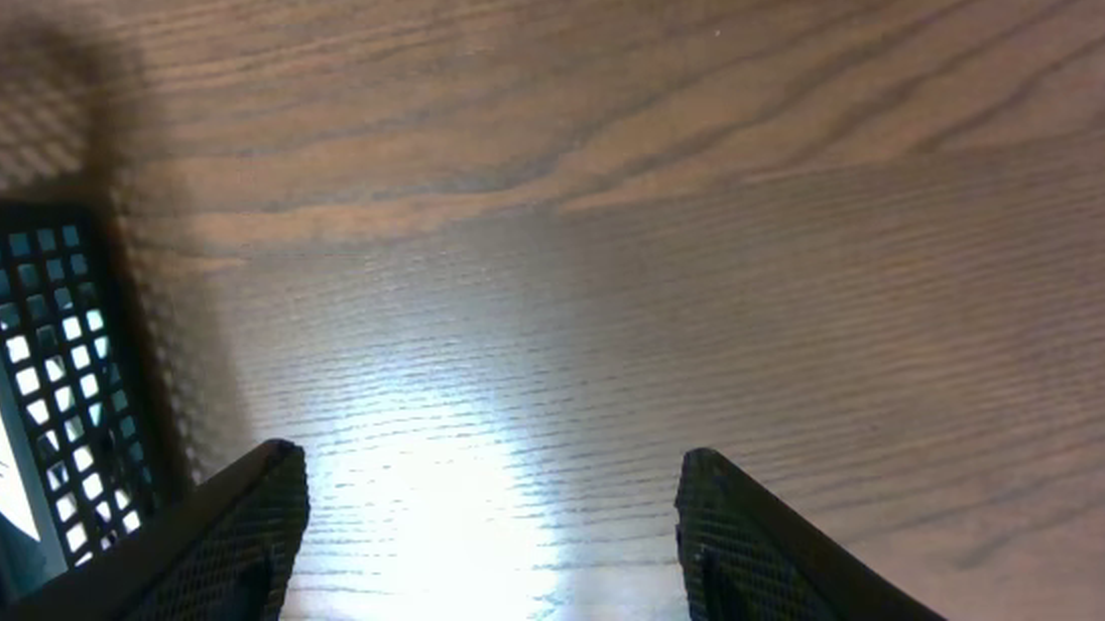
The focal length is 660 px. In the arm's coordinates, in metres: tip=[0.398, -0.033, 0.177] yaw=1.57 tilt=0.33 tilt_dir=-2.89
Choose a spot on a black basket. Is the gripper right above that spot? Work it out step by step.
Black basket: at (17, 299)
Going straight down, the gripper lands at: (526, 288)
Offset right in the image ≈ -0.181 m
Offset up in the image ≈ 0.002 m
Image right, in the arm's axes = (cos(yaw), sin(yaw)) = (cos(1.57), sin(1.57)) = (0.001, 1.000)
Image up, in the arm's axes = (-sin(yaw), cos(yaw)) = (-1.000, 0.001)
Move = offset right × image right + offset up × image up = -0.181 × (0.001, 1.000) + 0.002 × (-1.000, 0.001) = (-0.002, -0.181) m
New position = tip + move = (0.398, -0.033) + (-0.002, -0.181) = (0.396, -0.214) m
Distance to move = √((-0.002)² + (-0.181)²) = 0.181 m
Lined up (within 0.02 m)? 0.181 ≥ 0.02, so no
